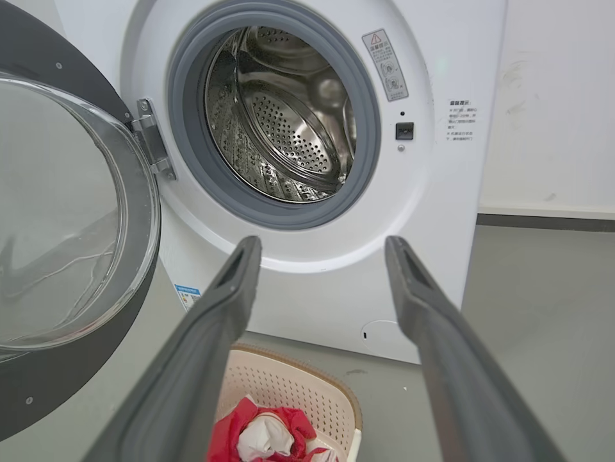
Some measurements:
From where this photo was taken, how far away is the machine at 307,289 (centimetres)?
That's 59.8 centimetres.
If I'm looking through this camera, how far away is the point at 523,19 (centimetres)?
It's 71.3 centimetres away.
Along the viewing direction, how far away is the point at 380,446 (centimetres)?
Looks like 53.6 centimetres.
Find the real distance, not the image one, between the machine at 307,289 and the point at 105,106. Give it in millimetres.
I get 434 millimetres.
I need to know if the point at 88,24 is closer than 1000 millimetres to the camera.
yes
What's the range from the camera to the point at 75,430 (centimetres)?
63.2 centimetres, roughly.
